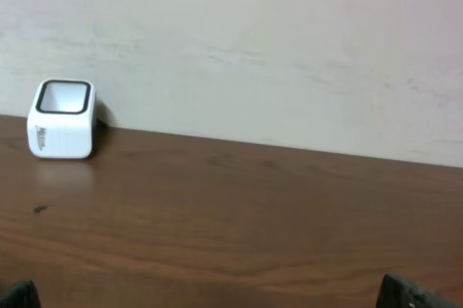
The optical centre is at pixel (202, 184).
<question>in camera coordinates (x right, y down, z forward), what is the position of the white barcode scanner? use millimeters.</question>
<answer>(-200, -90, 468)</answer>
